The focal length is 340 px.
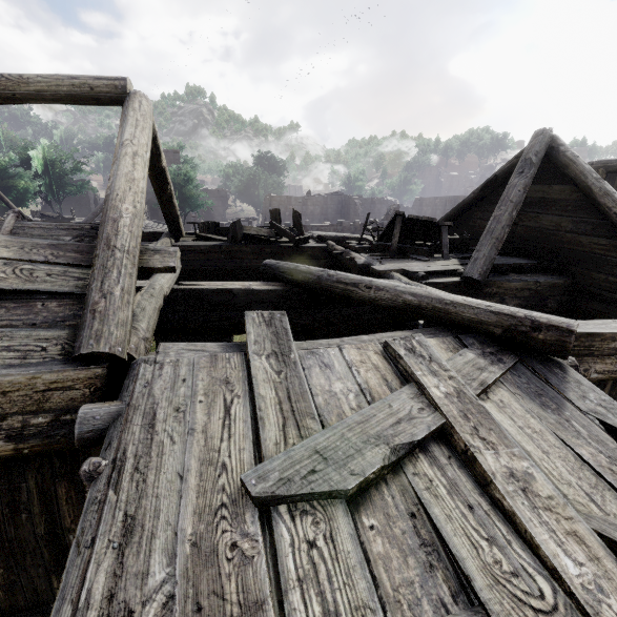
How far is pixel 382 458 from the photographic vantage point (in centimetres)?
236

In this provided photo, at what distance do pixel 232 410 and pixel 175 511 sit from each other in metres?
0.82

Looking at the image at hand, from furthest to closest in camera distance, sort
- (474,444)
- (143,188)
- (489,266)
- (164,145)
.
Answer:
1. (164,145)
2. (489,266)
3. (143,188)
4. (474,444)

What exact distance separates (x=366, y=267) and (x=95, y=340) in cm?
617

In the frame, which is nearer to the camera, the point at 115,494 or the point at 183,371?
the point at 115,494

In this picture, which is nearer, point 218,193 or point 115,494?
point 115,494

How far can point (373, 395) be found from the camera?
309cm

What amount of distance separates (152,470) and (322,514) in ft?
3.85

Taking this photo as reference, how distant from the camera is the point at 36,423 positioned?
2993mm

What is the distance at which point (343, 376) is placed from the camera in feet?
10.7

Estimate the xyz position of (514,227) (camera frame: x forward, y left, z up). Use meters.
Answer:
(9.37, -5.74, 2.25)

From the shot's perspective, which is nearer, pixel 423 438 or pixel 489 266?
pixel 423 438

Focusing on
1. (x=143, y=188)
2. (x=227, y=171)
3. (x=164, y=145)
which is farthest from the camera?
(x=227, y=171)

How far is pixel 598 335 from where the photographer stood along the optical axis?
479 centimetres

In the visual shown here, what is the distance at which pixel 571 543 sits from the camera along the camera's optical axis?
2028mm

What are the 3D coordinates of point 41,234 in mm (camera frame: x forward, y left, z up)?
(4216, 3331, 917)

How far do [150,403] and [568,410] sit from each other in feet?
12.4

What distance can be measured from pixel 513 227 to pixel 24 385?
35.6 ft

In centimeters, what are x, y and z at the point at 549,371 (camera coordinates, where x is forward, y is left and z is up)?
(364, -261, -69)

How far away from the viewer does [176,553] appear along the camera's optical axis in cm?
186

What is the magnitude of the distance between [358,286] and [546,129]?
7025mm

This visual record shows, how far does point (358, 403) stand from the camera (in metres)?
2.99

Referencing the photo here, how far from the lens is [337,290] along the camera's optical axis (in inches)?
211
